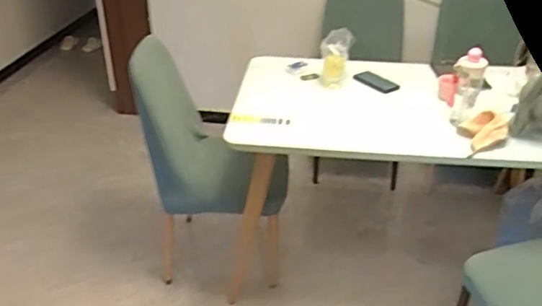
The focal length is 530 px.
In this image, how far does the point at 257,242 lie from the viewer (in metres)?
2.044

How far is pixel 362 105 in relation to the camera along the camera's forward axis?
1789 millimetres

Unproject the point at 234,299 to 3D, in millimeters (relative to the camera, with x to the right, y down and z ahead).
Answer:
(-136, 546, 1992)

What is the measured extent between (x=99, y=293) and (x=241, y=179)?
0.770 meters

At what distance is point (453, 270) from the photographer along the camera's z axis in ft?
7.405

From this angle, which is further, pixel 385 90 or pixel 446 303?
pixel 446 303

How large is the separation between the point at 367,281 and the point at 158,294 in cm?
85.7

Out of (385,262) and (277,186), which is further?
(385,262)

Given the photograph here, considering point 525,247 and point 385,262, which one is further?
point 385,262

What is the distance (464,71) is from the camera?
1.574 metres

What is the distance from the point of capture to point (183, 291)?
2.021 meters

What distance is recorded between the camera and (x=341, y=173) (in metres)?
2.617

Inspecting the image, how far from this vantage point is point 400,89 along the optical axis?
1.841 metres

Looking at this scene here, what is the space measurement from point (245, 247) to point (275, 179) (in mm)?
437

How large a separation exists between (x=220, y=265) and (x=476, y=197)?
1.223m

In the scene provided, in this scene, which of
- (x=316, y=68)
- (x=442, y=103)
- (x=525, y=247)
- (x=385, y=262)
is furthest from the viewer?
(x=385, y=262)

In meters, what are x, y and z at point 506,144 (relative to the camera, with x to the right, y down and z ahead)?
(0.685, -0.024, 1.552)

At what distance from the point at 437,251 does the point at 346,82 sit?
0.940 metres

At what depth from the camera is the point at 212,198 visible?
185.0cm

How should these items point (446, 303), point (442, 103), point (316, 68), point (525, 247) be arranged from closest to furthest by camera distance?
point (525, 247) < point (442, 103) < point (316, 68) < point (446, 303)

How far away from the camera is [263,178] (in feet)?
5.698

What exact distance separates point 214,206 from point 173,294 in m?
0.430

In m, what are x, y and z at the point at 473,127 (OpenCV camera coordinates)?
(0.603, -0.076, 1.584)
